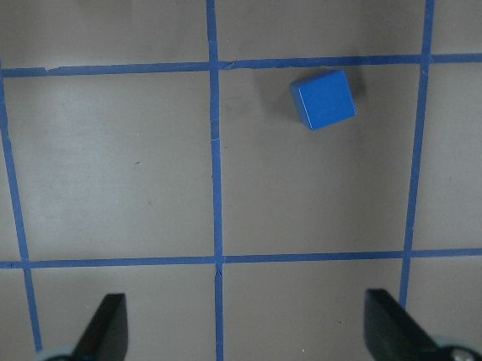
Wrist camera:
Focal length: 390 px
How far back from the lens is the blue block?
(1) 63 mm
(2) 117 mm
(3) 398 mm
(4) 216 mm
3
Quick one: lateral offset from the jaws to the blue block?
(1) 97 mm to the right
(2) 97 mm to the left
1
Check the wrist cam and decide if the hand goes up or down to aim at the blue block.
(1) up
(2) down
1
